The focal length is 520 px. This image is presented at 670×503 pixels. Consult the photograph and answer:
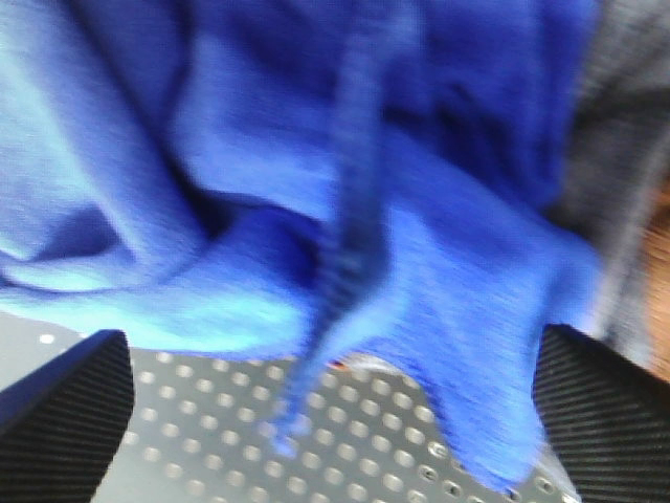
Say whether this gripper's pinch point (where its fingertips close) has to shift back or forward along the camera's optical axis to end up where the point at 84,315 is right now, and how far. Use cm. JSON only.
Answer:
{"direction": "forward", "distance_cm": 2.8}

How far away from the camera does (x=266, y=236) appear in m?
0.142

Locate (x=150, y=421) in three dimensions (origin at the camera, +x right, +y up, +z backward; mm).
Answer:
(-74, -78, -210)

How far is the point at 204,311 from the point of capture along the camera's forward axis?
0.467ft

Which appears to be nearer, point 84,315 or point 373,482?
point 84,315

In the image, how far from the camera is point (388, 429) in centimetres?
21.6

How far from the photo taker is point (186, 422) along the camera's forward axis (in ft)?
0.693

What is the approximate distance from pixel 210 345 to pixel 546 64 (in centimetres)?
11.5

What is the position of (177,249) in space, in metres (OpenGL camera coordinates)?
(-0.041, -0.006, -0.135)

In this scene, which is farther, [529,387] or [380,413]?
[380,413]

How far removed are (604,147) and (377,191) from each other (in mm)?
58

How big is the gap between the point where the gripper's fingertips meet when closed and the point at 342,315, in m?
0.011

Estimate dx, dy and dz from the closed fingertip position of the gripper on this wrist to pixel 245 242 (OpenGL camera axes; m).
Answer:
(-0.024, 0.028, -0.020)

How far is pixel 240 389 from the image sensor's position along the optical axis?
0.718ft

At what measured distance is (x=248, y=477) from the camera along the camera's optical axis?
0.667 feet

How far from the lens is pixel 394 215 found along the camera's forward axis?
0.130 m

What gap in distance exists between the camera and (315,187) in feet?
0.445

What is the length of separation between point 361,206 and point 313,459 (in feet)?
0.437

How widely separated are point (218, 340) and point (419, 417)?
109 mm

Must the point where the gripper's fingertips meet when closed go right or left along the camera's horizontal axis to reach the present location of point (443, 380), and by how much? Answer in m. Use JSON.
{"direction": "right", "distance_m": 0.032}

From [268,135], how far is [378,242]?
4.0 cm

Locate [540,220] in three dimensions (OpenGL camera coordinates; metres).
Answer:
(0.054, 0.002, -0.134)

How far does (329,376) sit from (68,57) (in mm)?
158

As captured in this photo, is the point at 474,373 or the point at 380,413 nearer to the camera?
the point at 474,373

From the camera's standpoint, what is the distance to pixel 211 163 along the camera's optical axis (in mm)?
137
